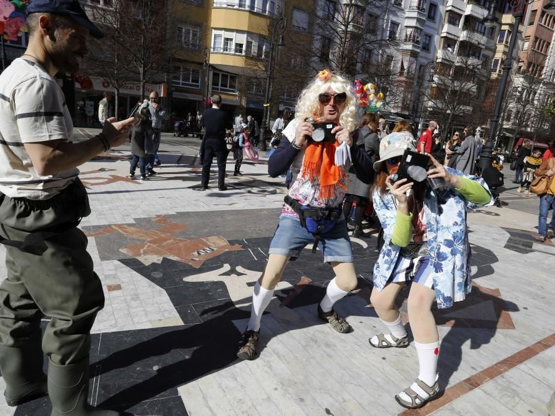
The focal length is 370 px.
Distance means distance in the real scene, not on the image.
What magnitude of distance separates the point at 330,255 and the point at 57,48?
80.4 inches

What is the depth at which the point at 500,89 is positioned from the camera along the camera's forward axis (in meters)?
10.8

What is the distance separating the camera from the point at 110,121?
72.8 inches

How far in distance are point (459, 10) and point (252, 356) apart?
48356 mm

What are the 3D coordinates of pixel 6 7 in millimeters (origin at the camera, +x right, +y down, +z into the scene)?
(-5161, -3816, 6780)

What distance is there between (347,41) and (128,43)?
38.4 ft

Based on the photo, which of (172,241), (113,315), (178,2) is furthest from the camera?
(178,2)

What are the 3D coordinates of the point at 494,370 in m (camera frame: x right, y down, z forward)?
(1.62, 1.21, 2.80)

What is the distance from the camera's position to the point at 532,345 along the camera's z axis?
10.5ft

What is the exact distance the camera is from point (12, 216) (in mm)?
1595

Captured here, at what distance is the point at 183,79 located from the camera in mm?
31139

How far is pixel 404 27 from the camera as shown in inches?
1498

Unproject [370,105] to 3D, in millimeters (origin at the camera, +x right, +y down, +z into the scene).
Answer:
(1356, -1508, 5410)

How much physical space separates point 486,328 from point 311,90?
2682 millimetres

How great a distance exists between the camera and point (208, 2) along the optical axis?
30.3 m

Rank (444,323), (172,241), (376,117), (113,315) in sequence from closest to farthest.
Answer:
1. (113,315)
2. (444,323)
3. (172,241)
4. (376,117)

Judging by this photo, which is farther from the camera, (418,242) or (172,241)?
(172,241)

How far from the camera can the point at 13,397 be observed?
76.7 inches

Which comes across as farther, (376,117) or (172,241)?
(376,117)

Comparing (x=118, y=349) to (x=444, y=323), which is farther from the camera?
(x=444, y=323)

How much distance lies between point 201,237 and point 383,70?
1901cm

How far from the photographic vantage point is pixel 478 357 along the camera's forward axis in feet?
9.72

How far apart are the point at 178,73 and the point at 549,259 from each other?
29.4 m
